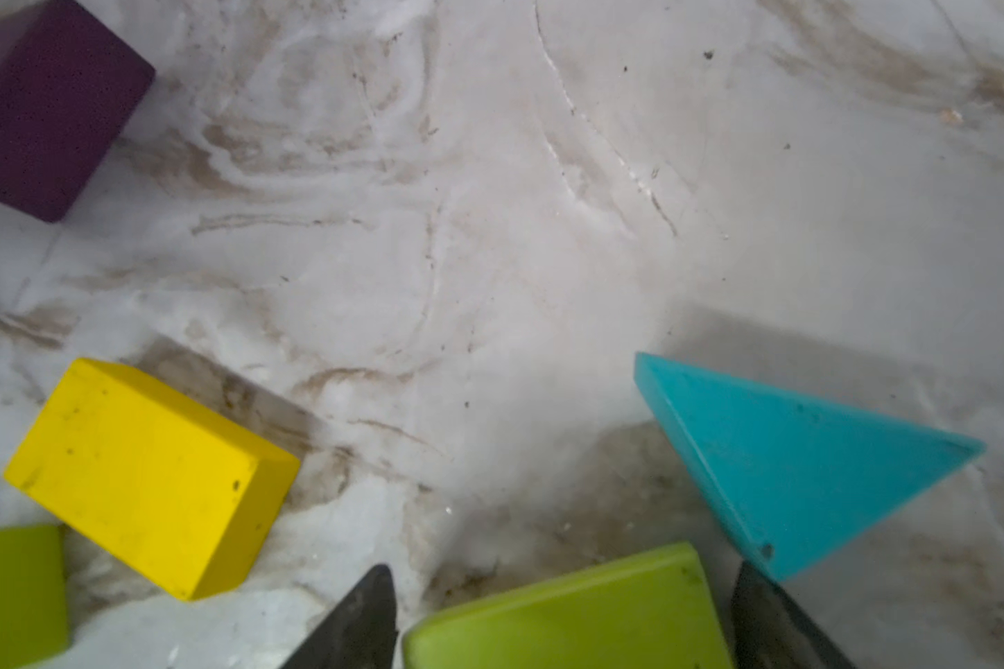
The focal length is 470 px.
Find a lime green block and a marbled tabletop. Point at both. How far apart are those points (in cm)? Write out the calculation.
Lime green block: at (573, 652), depth: about 8.3 cm
Marbled tabletop: at (631, 162), depth: about 12.8 cm
Difference across the image: about 9.7 cm
Depth difference = 12.8 - 8.3 = 4.5 cm
Distance = sqrt(difference across the image^2 + depth difference^2) = sqrt(9.7^2 + 4.5^2) = 10.7 cm
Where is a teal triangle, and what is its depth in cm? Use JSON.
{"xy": [790, 456], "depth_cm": 7.7}
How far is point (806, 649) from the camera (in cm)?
7.1
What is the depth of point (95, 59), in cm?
14.1
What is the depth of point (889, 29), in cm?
13.0
